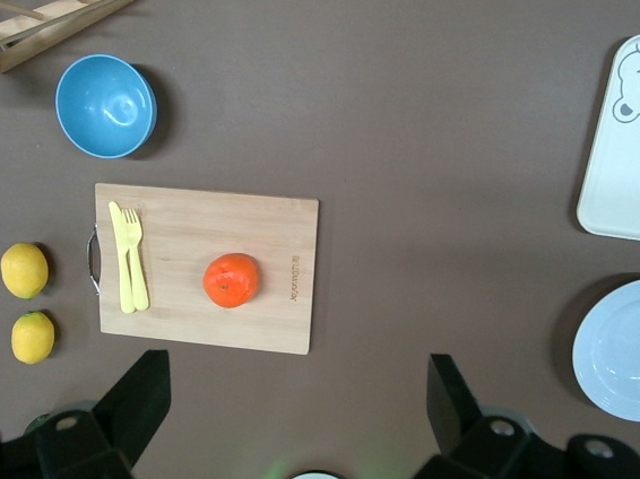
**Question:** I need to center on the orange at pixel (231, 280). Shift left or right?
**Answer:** left

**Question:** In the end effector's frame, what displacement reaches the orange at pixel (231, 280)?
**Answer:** left: 0.120 m; down: 0.067 m; forward: 0.424 m

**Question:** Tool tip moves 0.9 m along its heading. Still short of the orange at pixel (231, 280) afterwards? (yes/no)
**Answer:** no

